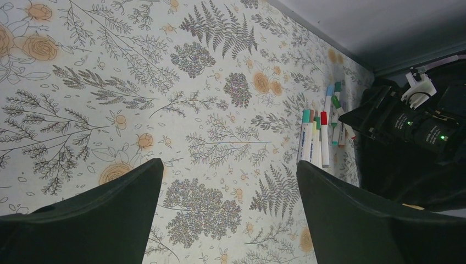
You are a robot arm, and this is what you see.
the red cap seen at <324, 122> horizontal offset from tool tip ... 20 cm right.
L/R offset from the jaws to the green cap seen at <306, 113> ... 15 cm right.
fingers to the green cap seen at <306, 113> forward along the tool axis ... 27 cm.
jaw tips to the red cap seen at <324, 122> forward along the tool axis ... 27 cm.
